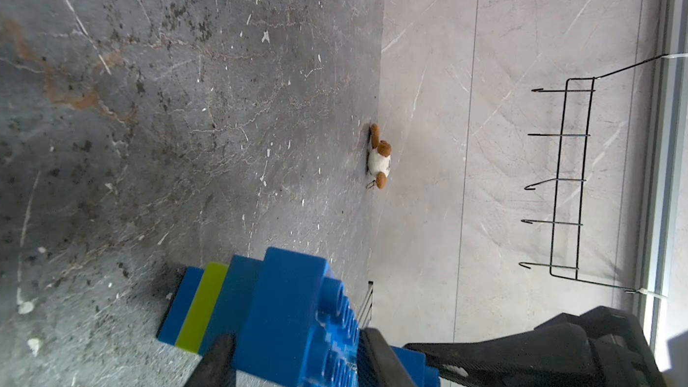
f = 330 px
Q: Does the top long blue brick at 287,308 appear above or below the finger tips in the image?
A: above
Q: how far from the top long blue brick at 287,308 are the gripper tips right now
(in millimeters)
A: 13 mm
